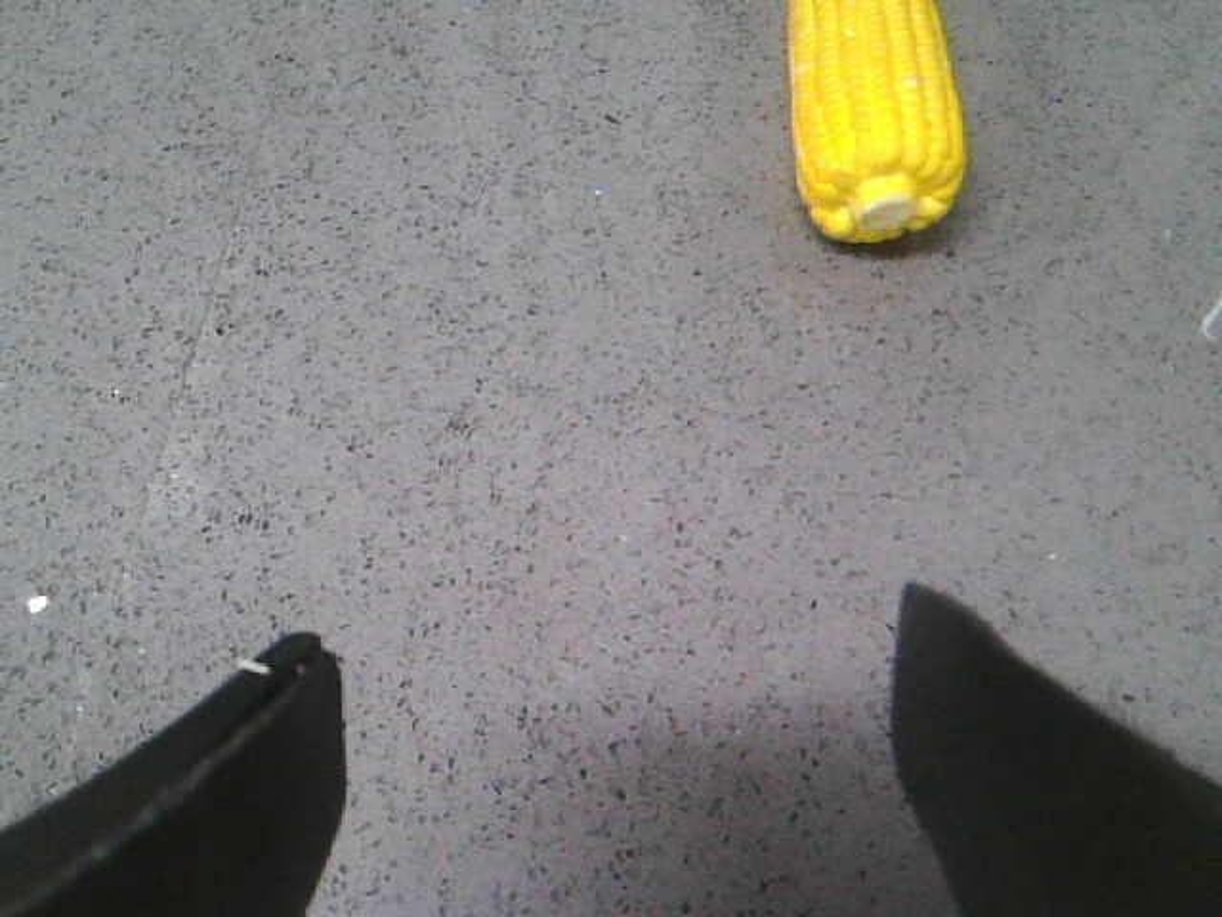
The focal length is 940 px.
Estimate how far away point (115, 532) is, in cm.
26.1
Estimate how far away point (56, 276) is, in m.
0.30
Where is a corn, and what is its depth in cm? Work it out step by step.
Pixel: (881, 144)
Edge pixels: (793, 123), (960, 115)
Size in pixels = √((960 − 793)² + (123 − 115)²) = 167 px
Actual size ≈ 5.0 cm
Depth = focal length × actual size ÷ size in pixels = 940 × 5.0 ÷ 167 = 28.1 cm
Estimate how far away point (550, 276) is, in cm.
30.4
